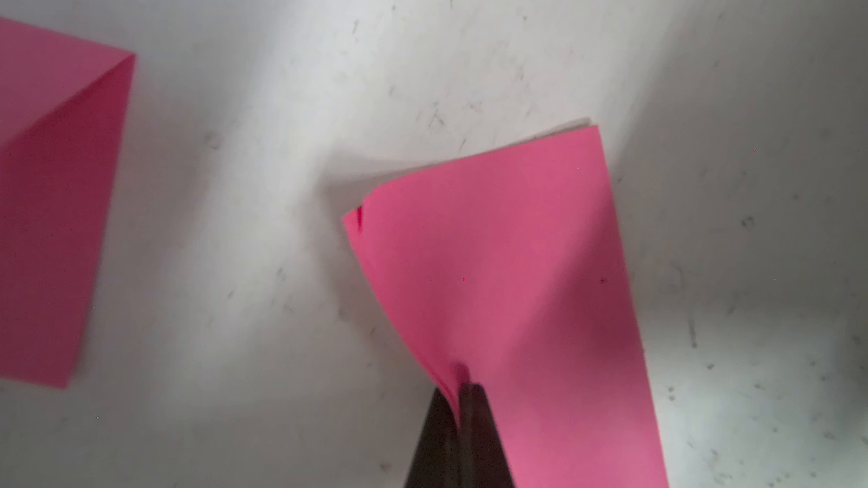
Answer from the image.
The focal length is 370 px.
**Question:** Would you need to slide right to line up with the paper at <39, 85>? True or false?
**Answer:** false

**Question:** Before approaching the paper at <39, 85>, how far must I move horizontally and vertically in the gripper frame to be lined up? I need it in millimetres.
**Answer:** 89mm to the left, then 73mm up

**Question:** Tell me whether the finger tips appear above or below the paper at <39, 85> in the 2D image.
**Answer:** below

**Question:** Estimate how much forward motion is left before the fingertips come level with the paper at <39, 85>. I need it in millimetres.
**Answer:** ~15mm

